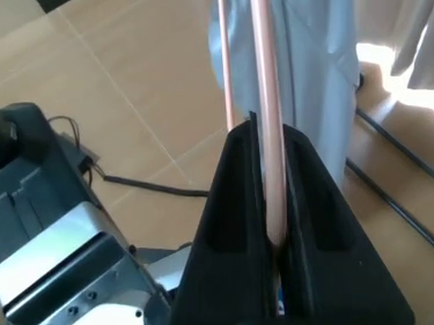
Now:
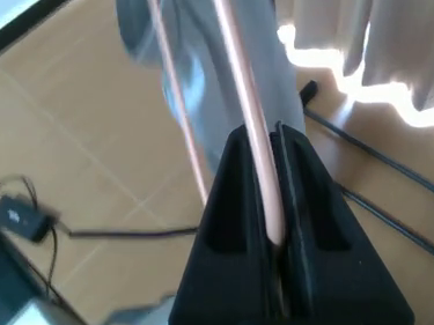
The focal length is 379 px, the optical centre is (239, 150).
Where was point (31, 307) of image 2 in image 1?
[81, 208]
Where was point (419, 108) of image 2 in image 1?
out of view
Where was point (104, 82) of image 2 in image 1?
[159, 43]
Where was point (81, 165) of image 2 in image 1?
[125, 117]
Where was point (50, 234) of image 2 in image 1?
[87, 172]
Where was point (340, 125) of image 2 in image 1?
[379, 121]
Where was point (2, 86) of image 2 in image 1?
[65, 32]
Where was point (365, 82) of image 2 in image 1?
[411, 84]
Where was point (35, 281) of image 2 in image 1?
[85, 189]
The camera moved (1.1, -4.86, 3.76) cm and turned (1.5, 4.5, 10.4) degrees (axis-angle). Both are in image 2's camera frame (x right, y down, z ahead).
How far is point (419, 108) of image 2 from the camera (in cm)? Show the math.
Match in image 1: out of view, so can't triangulate
Depth by eye ≈ 111.1 cm
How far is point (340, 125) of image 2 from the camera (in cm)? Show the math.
Match in image 1: (379, 121)
Lens distortion: small
Corrected for the turn = (379, 121) rotated by (-1.5, -4.5, -10.4) degrees = (340, 110)
Disparity in y = 110 - 125 = -15 px
Pixels from centre = 110 - 150 = -40 px
Depth = (focal length × move down - pixels from centre × move ahead) / disparity = (379 × (-4.86) - (-40) × 3.76) / (-15) = (-1841.94 - (-150.4)) / (-15) = -1691.54 / (-15) = 112.8 cm
